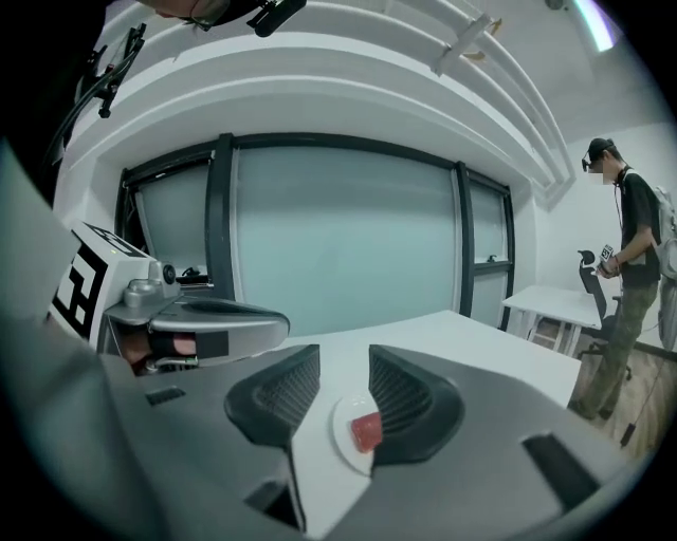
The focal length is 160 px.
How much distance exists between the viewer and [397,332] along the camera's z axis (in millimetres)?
564

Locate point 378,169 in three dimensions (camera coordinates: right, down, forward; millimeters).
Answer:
(239, -658, 940)

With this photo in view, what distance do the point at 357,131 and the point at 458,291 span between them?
1387mm

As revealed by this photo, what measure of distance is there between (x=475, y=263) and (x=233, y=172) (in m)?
1.890

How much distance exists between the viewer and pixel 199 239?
0.844 m

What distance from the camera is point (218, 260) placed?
696 millimetres

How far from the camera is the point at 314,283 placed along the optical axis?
0.920 meters

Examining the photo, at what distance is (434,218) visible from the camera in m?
1.066

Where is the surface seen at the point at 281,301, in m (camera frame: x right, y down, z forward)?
(-0.347, 0.187, 0.889)

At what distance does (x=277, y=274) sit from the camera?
2.854 ft

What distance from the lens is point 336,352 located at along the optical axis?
0.462 meters

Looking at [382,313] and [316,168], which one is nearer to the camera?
[316,168]

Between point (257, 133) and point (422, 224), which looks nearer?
point (257, 133)

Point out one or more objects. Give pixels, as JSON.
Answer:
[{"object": "meat", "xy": [366, 431]}]

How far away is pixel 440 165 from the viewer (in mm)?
1019

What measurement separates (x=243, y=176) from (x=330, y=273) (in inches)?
30.28

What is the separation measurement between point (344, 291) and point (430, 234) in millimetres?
746

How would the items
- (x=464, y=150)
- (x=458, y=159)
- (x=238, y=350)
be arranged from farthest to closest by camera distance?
1. (x=458, y=159)
2. (x=464, y=150)
3. (x=238, y=350)
